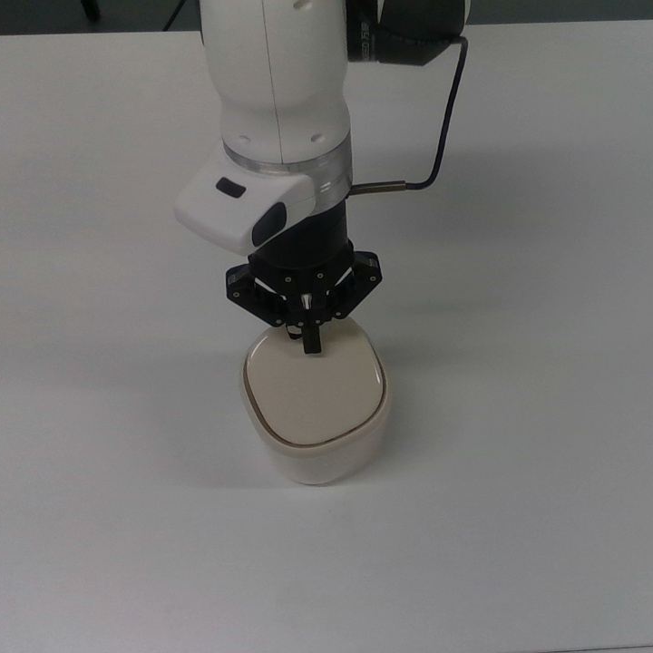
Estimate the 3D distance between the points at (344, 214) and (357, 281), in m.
0.075
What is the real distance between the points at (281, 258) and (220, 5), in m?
0.192
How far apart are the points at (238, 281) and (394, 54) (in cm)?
21.3
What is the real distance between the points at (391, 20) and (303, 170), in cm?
11.7
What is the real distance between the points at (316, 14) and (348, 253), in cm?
21.2
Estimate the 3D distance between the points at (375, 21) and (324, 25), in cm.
8.2
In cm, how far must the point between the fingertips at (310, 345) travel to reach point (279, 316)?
5.9
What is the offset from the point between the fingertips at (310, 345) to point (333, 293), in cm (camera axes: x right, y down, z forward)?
2.2, -4.5, -3.3
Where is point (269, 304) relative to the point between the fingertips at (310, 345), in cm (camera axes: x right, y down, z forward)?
-3.1, -3.5, -3.8
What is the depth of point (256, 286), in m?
0.653
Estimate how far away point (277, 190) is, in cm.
52.3
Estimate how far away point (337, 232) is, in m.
0.599
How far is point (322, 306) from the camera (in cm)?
66.4
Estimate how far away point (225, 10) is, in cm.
45.5
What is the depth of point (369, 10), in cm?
53.4
